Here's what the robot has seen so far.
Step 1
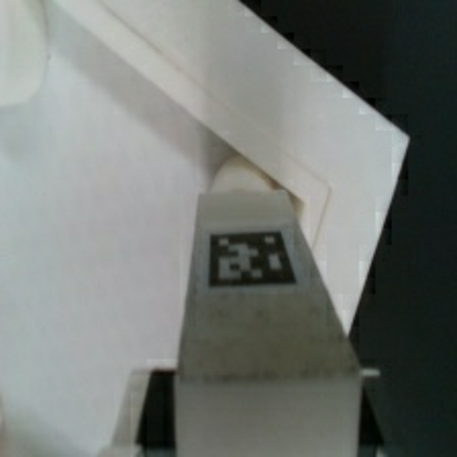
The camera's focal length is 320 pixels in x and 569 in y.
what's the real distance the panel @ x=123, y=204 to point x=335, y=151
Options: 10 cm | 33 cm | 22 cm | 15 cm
10 cm
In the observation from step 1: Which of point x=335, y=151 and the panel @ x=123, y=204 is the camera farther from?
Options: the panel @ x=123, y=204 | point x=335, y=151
the panel @ x=123, y=204
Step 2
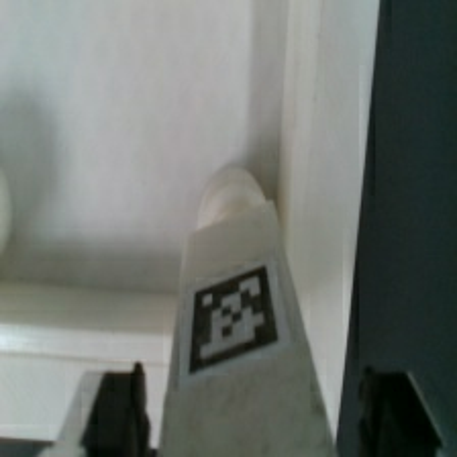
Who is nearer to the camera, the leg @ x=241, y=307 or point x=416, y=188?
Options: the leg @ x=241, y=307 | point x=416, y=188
the leg @ x=241, y=307
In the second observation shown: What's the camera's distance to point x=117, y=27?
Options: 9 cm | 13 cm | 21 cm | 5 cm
13 cm
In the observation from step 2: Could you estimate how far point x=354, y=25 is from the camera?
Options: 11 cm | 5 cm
11 cm
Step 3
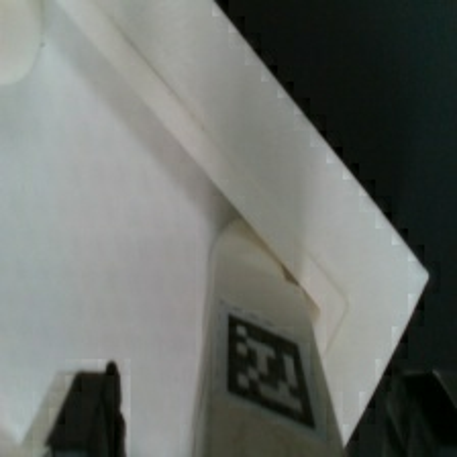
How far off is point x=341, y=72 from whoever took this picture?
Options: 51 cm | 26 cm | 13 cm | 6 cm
13 cm
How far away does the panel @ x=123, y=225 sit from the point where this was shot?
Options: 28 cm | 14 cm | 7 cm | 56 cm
14 cm
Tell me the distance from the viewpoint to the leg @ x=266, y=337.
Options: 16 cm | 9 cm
9 cm
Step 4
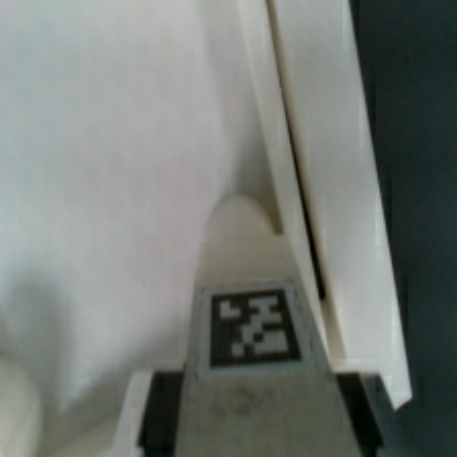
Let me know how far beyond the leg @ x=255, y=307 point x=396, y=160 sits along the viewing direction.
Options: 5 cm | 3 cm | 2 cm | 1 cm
5 cm
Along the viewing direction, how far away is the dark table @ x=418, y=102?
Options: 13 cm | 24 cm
13 cm
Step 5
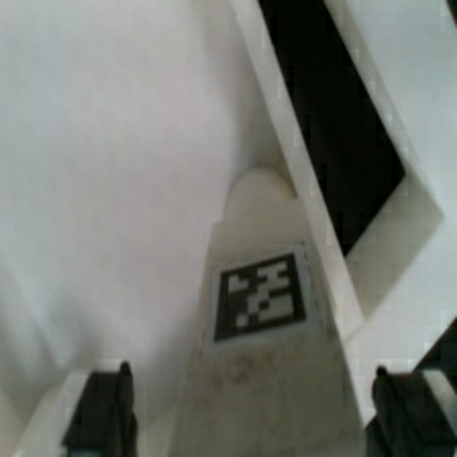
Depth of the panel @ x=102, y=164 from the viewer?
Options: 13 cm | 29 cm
13 cm
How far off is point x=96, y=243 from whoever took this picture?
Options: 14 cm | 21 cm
14 cm
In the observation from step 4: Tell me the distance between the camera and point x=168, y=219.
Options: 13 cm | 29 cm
13 cm
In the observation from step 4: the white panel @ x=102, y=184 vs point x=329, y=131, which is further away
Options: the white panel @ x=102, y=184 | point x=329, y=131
the white panel @ x=102, y=184
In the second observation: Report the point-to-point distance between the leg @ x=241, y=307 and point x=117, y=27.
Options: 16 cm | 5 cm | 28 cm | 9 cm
9 cm
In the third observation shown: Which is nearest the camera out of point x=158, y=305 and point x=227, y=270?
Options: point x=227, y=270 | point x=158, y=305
point x=227, y=270
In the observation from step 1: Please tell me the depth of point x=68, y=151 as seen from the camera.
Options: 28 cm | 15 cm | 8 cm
15 cm
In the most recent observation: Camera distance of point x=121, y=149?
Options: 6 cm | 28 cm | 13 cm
13 cm
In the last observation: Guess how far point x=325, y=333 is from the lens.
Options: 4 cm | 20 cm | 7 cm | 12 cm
7 cm
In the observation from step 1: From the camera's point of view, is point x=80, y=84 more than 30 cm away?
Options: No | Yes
No
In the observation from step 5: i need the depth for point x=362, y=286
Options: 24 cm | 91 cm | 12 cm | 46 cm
12 cm
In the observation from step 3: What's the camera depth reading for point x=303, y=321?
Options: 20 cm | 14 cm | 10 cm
10 cm
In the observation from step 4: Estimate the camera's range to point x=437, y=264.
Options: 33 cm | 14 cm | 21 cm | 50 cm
14 cm
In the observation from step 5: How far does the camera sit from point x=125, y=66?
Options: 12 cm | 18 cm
12 cm
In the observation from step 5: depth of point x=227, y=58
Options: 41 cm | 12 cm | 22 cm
12 cm
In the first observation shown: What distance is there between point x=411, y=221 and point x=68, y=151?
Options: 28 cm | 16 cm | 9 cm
16 cm
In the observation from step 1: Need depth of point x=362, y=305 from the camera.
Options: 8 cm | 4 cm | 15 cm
15 cm
